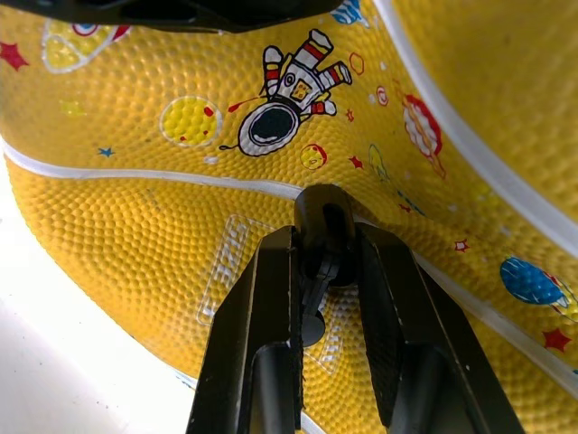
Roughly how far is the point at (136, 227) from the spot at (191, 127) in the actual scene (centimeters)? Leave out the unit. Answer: 3.1
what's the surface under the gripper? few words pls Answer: textured fabric with a space-themed print
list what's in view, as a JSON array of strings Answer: ["black gripper fingers", "small black cylindrical object", "printed fabric with white piping", "white surface"]
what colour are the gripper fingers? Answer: The gripper fingers are black.
